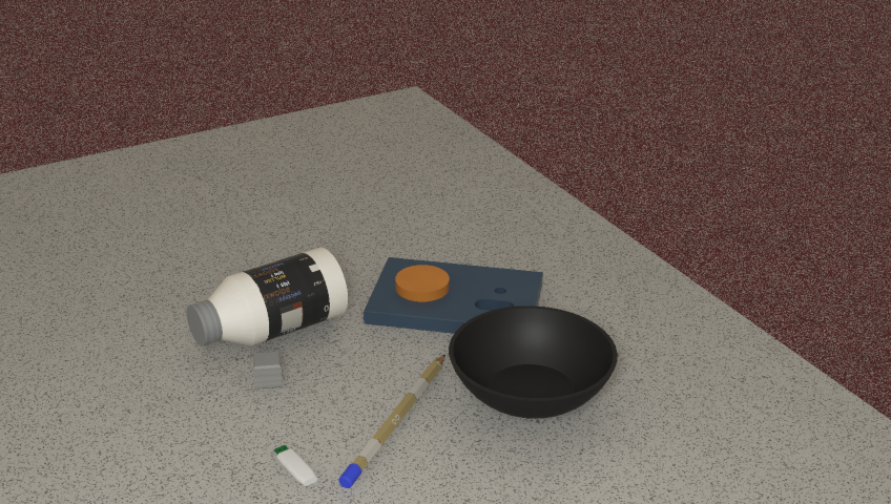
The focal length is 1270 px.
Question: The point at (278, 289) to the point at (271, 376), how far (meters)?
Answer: 0.065

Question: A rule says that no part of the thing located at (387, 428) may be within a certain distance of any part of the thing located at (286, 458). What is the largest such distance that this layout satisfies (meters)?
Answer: 0.014

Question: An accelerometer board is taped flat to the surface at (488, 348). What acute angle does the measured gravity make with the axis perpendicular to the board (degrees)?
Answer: 51

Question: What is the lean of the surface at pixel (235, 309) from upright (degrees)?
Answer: 33

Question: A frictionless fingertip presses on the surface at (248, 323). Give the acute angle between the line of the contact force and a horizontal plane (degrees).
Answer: 7

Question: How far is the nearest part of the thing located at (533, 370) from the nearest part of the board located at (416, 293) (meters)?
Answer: 0.017

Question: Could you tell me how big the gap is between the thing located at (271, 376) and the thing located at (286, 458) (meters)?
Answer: 0.066

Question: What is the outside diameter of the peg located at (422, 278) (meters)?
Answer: 0.040

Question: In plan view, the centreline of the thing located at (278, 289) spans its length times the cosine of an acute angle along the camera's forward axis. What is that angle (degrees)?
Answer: 56

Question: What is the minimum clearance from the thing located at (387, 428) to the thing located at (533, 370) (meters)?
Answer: 0.021

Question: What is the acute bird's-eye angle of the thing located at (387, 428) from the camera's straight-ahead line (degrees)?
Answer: 24

